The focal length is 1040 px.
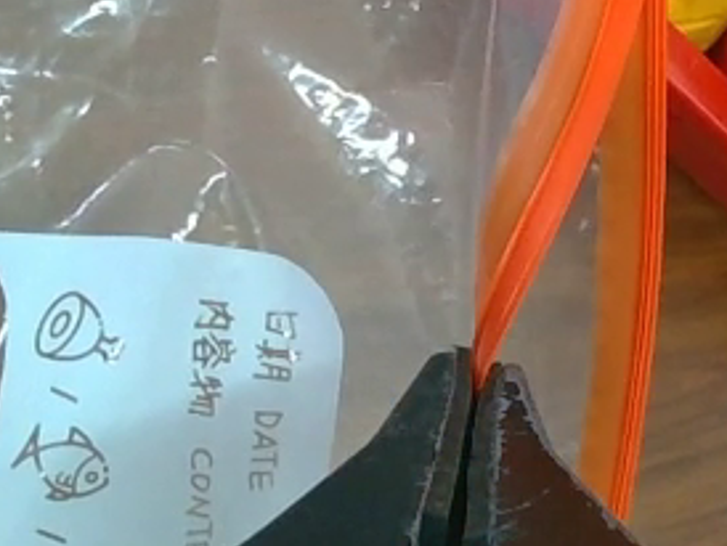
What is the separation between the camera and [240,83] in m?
0.32

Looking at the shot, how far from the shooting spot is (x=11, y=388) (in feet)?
0.99

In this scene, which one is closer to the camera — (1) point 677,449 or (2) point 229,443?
(2) point 229,443

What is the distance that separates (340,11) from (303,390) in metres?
0.12

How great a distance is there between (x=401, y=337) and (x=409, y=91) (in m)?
0.08

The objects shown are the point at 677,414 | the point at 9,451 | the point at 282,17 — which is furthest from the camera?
the point at 677,414

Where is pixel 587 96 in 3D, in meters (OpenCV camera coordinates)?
(0.031, -0.024, 0.138)

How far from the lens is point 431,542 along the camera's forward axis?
0.287ft

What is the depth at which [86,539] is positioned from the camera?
0.30 m

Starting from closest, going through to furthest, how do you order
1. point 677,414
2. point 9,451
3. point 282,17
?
point 9,451, point 282,17, point 677,414

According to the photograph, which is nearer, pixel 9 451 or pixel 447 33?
pixel 9 451

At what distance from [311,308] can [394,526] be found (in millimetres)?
235

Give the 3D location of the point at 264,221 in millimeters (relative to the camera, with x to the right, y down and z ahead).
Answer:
(-29, -16, 323)

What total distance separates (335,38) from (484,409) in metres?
0.23

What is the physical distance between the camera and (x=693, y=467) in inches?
13.89

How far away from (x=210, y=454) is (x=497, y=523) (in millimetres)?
230

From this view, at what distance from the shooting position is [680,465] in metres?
0.35

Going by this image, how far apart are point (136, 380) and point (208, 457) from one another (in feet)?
0.10

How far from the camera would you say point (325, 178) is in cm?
32.8

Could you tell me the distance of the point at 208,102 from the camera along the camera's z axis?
12.56 inches

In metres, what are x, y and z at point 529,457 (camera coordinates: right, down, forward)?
(0.017, 0.019, 0.107)

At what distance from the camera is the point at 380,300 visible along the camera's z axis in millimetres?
329

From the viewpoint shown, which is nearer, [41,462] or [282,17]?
[41,462]
